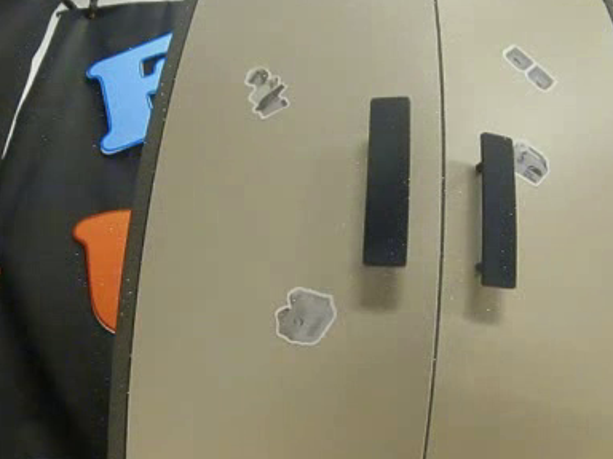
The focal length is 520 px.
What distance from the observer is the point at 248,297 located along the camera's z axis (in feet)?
1.427

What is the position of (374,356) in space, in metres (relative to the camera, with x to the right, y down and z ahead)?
(0.055, 0.113, 0.391)

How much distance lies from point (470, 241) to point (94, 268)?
95.8cm

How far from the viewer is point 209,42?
559mm

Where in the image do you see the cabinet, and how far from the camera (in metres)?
(296, 453), 0.374 metres

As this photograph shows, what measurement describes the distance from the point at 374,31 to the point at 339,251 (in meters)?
0.282

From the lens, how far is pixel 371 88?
1.583 feet

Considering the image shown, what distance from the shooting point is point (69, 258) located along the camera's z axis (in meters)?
1.141

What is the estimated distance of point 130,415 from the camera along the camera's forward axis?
42.2cm

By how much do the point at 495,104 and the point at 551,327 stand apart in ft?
0.816

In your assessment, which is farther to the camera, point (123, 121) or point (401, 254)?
point (123, 121)

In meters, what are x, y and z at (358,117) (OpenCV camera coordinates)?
(0.048, -0.123, 0.474)

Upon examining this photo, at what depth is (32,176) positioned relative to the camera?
1.208 m

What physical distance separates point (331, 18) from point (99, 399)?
101.8 centimetres

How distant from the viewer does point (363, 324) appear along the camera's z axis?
402 millimetres

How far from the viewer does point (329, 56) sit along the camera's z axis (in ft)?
1.672

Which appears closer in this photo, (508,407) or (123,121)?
(508,407)

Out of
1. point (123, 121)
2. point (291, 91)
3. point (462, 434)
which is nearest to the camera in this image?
point (462, 434)
